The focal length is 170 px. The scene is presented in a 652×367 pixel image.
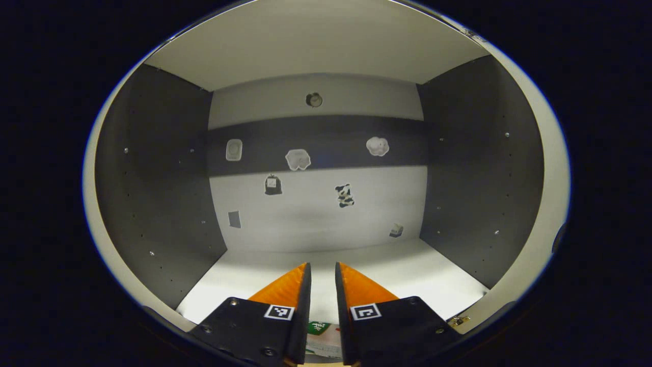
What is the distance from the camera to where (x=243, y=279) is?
233mm

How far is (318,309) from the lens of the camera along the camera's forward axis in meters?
0.17

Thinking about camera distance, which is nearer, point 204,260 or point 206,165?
point 204,260

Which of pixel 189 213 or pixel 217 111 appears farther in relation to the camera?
pixel 217 111

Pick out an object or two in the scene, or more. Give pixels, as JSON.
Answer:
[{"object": "white bottle", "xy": [321, 340]}]

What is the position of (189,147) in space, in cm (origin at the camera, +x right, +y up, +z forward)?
(-25.7, 8.4, 22.0)

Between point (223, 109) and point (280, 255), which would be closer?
point (223, 109)

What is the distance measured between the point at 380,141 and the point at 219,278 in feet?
1.47

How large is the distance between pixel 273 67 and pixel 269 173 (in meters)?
0.24

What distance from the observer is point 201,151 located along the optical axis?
0.861ft

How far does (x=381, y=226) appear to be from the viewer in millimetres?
345

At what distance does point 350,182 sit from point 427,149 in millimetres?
204

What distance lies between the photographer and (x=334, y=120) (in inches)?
11.31

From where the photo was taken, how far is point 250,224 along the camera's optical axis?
322 mm

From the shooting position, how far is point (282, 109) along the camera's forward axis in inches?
10.86

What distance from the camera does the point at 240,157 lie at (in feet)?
0.95

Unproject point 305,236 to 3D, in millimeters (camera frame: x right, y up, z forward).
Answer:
(-42, -122, 336)

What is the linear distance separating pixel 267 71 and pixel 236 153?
0.665 feet
